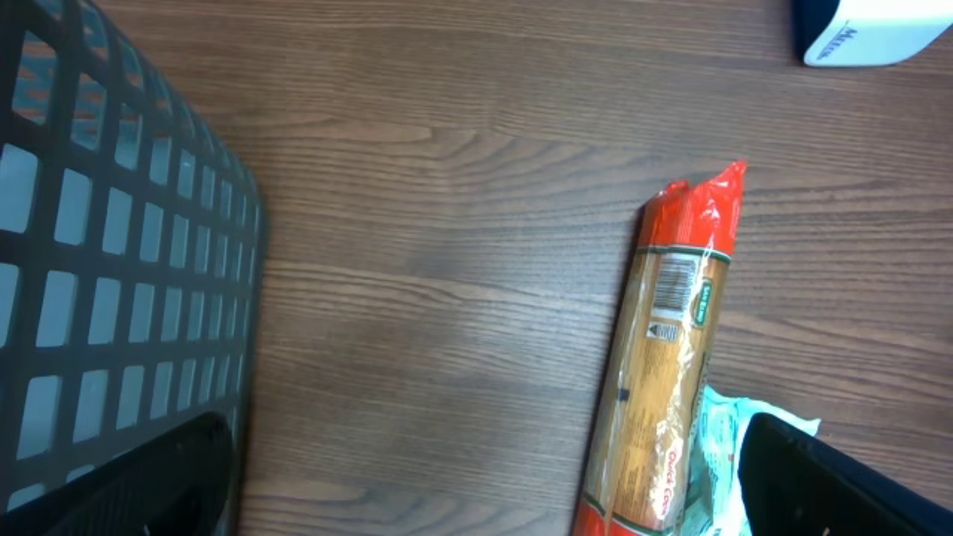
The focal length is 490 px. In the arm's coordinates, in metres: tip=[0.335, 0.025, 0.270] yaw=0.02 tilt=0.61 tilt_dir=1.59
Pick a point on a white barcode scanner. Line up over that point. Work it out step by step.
White barcode scanner: at (852, 32)
Spot straight below the gripper: (476, 369)
Error right in the picture ≈ 0.276 m
Error up in the picture ≈ 0.249 m
Picture right, in the arm's axes = (cos(yaw), sin(yaw)) = (cos(0.02), sin(0.02)) = (1.000, 0.020)
Picture up, in the arm's axes = (-sin(yaw), cos(yaw)) = (-0.020, 1.000)
Move = error right * picture right + error up * picture up = 0.276 * (1.000, 0.020) + 0.249 * (-0.020, 1.000) = (0.271, 0.255) m
Goal = tip + move = (0.335, 0.025) + (0.271, 0.255) = (0.606, 0.280) m
Length of the move = sqrt(0.271^2 + 0.255^2) = 0.372 m
Lined up before moving (within 0.02 m)? 0.372 >= 0.02, so no
